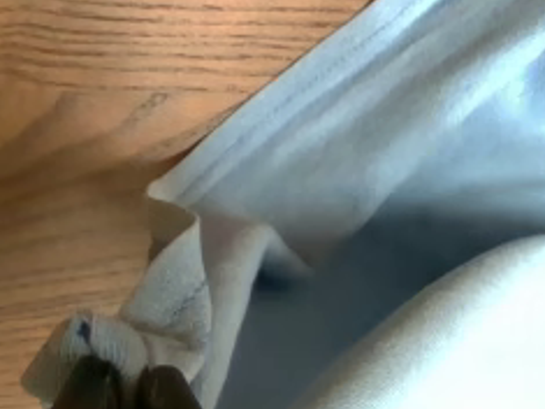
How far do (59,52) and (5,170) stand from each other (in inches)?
1.76

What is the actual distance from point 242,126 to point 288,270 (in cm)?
5.3

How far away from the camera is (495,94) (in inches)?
10.68

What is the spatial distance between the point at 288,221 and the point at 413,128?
5.3 centimetres

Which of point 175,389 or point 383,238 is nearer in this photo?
point 175,389

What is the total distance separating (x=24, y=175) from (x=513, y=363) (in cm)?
17.9

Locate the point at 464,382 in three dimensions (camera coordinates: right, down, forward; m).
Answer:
(0.062, 0.058, 0.274)

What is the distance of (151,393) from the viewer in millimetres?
82

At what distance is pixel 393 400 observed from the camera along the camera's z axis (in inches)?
10.19

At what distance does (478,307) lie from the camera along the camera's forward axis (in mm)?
263

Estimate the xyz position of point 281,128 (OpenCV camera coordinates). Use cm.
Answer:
(0.2, -2.6, 26.7)

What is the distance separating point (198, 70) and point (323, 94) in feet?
0.145

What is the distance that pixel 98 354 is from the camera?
97mm

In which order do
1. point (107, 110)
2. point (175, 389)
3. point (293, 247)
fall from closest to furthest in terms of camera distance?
point (175, 389), point (107, 110), point (293, 247)

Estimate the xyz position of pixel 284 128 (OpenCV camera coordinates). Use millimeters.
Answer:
(3, -26, 267)

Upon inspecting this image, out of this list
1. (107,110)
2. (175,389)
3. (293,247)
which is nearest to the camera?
(175,389)

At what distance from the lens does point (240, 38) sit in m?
0.258

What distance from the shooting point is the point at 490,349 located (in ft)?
0.896

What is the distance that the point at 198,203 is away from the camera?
26.8 cm

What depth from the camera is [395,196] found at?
27.8 centimetres

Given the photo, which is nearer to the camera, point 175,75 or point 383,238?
point 175,75

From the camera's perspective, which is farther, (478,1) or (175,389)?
(478,1)

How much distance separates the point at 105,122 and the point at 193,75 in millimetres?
34
